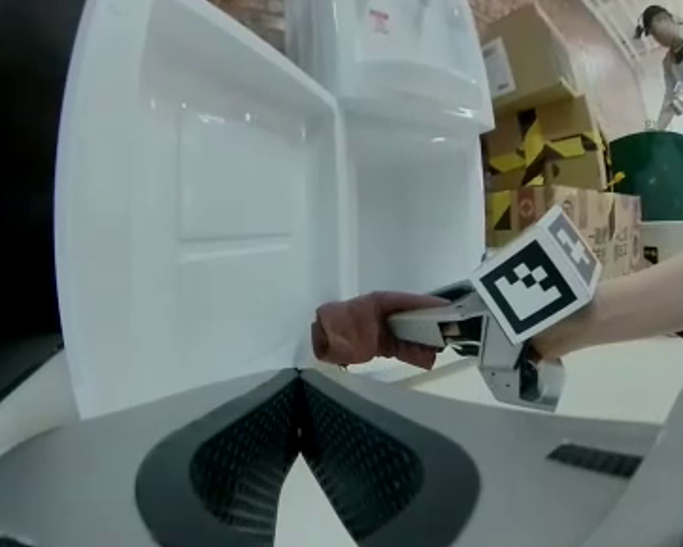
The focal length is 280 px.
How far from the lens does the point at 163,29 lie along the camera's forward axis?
0.120 meters

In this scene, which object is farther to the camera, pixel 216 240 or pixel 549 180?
pixel 549 180

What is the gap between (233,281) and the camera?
23.0 cm

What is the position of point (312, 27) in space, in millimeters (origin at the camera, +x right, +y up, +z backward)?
(-39, 405, -364)

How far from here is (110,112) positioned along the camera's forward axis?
0.098m

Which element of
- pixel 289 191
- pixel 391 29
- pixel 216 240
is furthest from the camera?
pixel 391 29

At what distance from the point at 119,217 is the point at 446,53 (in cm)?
55.3

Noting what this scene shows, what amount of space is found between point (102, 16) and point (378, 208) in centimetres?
55.5

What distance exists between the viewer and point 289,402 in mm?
102

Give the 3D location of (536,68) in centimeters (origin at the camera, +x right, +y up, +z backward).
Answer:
(50.6, 48.2, -53.4)

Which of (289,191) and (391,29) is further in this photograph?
(391,29)

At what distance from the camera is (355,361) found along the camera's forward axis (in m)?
0.313

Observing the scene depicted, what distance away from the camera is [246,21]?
0.557 meters

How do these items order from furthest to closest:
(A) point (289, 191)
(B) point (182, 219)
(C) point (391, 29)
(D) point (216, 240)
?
(C) point (391, 29), (A) point (289, 191), (D) point (216, 240), (B) point (182, 219)

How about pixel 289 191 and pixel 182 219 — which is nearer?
pixel 182 219

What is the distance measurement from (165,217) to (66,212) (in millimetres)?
78

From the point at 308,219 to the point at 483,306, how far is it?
204 mm

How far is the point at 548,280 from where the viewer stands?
0.586ft

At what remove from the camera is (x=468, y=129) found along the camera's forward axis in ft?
1.418

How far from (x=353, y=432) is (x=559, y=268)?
17.6cm

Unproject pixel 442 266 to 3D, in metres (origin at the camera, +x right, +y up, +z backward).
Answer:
(0.200, 0.010, -0.560)

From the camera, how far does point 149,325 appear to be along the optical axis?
6.28 inches

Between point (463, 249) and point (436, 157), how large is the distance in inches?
7.06
